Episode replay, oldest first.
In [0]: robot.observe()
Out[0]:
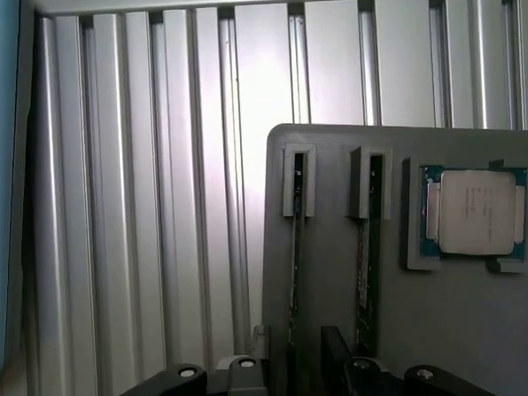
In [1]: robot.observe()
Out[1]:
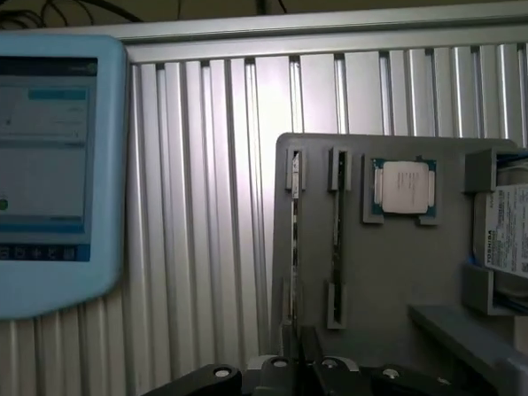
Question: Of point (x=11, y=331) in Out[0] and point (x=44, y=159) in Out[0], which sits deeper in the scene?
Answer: point (x=44, y=159) in Out[0]

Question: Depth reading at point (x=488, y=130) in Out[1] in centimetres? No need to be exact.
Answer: 30

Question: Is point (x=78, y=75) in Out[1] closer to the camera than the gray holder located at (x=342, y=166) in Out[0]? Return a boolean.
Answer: false

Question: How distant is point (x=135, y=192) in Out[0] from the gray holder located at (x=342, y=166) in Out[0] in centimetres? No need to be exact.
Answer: 12

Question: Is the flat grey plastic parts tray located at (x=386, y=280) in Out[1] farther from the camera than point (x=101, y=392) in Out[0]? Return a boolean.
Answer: true

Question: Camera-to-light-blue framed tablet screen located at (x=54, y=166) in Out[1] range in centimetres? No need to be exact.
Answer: 28

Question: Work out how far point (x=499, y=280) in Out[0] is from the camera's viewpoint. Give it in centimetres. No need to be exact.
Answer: 18

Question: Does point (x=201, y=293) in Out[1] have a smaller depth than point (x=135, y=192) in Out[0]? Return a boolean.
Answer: false

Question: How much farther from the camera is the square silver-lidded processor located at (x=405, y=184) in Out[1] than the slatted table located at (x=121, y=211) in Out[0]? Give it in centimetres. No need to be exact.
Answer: 8

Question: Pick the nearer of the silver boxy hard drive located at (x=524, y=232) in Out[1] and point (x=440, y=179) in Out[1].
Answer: silver boxy hard drive located at (x=524, y=232) in Out[1]

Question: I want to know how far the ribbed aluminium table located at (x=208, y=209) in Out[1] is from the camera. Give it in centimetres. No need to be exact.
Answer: 31

